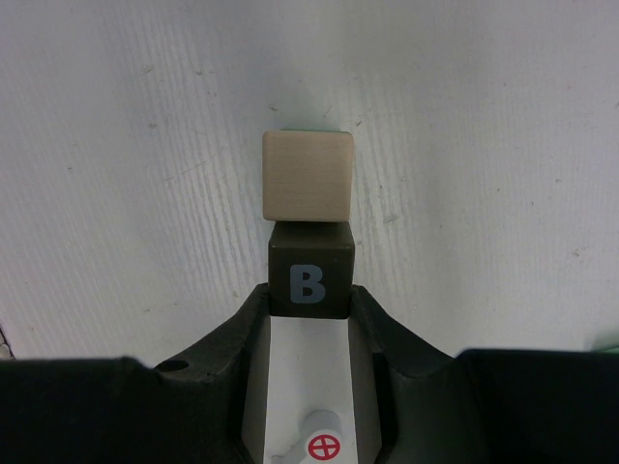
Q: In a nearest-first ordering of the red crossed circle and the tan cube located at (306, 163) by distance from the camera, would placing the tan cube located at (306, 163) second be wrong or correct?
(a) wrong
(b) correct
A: a
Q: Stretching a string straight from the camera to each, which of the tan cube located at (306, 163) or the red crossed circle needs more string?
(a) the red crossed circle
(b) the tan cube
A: a
